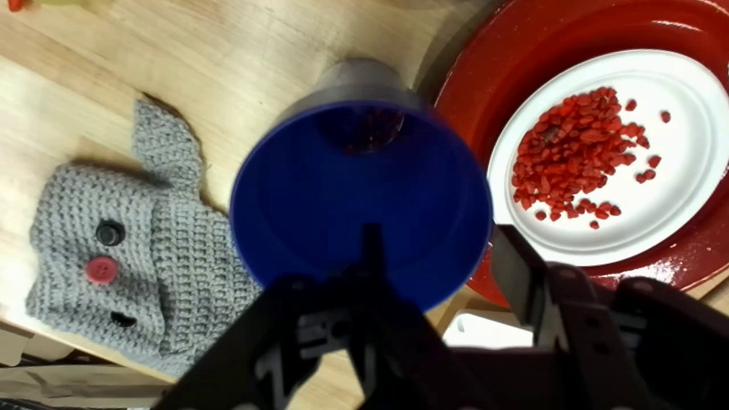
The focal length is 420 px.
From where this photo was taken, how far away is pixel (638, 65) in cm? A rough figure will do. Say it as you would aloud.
Twenty-four centimetres.

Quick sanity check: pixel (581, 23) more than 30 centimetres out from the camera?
No.

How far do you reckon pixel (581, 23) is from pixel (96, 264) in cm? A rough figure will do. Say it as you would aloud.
Thirty-four centimetres.

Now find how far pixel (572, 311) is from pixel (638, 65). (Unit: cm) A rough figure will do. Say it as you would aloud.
Twenty-one centimetres.

